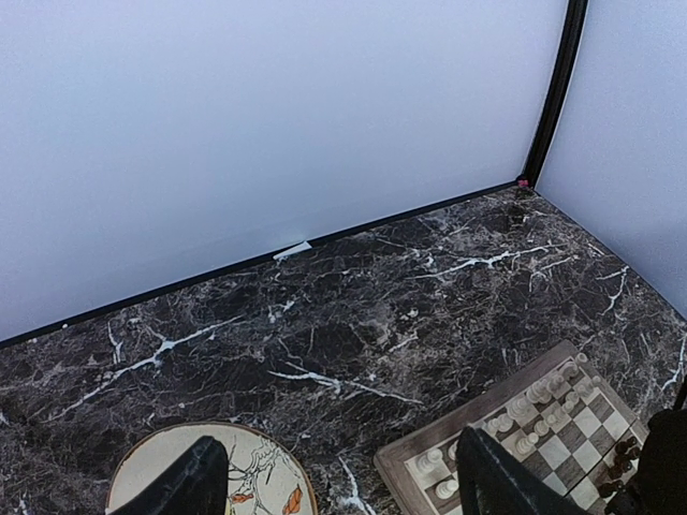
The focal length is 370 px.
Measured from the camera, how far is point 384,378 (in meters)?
0.391

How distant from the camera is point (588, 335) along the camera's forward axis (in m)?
0.431

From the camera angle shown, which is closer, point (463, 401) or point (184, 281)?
point (463, 401)

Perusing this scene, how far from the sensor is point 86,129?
32.1 cm

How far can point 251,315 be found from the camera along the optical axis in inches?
17.67

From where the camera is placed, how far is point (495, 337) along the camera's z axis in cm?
43.3

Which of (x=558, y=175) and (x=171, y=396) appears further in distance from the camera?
(x=558, y=175)

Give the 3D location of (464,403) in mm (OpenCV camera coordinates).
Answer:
(143, 159, 367)

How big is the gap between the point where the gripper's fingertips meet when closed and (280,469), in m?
0.251

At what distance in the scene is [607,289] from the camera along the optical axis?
0.500 m

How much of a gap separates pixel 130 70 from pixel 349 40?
0.262m

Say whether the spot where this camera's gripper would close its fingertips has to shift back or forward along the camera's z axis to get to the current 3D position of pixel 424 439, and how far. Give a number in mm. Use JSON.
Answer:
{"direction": "forward", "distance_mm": 222}

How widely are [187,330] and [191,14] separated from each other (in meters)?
0.364

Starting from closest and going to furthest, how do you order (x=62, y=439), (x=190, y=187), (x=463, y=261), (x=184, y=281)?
(x=62, y=439)
(x=190, y=187)
(x=184, y=281)
(x=463, y=261)

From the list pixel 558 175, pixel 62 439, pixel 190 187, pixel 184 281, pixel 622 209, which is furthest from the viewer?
pixel 558 175

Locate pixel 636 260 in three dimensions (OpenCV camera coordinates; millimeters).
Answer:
(622, 3, 583)

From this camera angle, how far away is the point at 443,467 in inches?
11.47

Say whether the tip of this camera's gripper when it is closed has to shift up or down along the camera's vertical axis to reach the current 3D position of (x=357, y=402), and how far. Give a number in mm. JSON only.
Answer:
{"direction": "down", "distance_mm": 98}

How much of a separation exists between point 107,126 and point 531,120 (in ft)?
2.515

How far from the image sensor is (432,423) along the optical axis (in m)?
0.326

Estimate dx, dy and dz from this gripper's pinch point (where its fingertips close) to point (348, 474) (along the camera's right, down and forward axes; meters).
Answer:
(0.011, 0.151, 0.217)

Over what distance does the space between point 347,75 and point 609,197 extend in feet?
1.936

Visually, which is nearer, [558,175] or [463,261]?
[463,261]

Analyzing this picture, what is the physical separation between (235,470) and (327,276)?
0.283 m

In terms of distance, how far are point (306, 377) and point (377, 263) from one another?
208 millimetres

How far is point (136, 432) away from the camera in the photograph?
1.055ft

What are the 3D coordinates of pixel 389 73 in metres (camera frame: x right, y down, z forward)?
(0.076, -0.256, 0.462)
